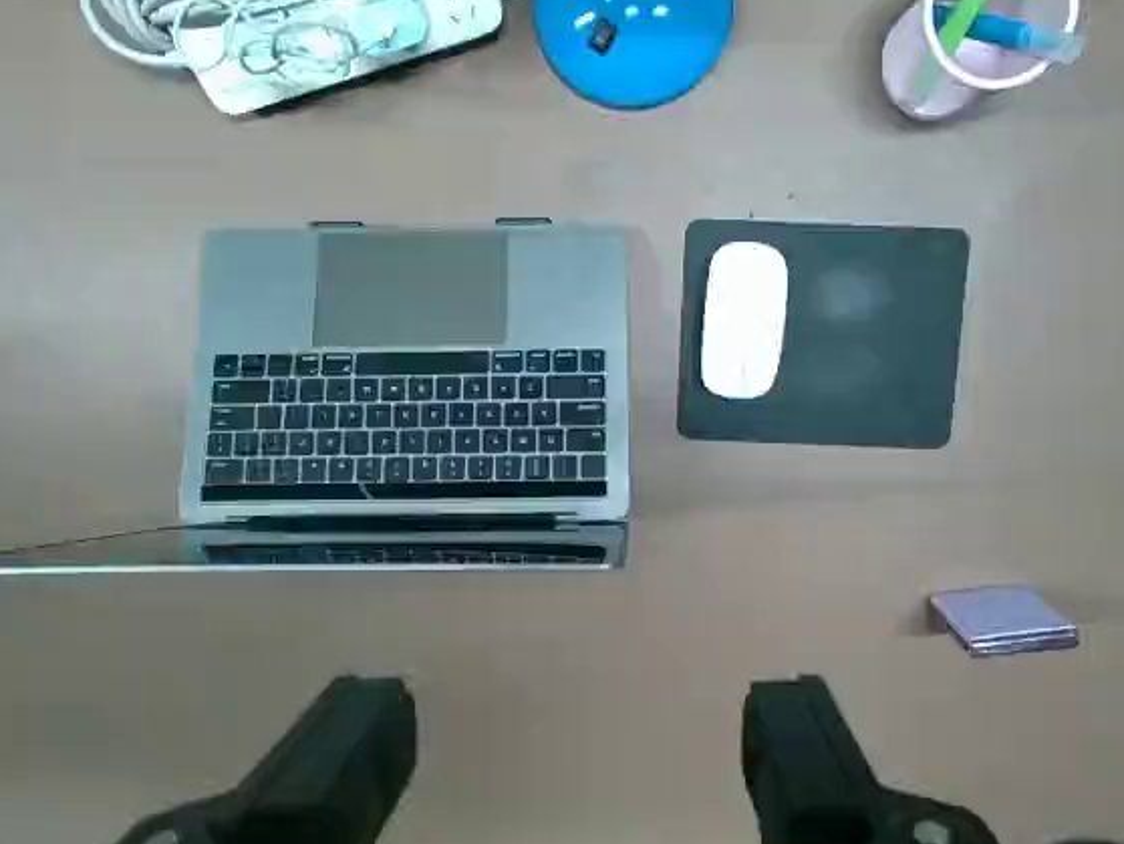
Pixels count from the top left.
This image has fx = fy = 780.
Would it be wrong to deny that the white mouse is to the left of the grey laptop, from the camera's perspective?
no
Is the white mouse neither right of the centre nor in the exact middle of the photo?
no
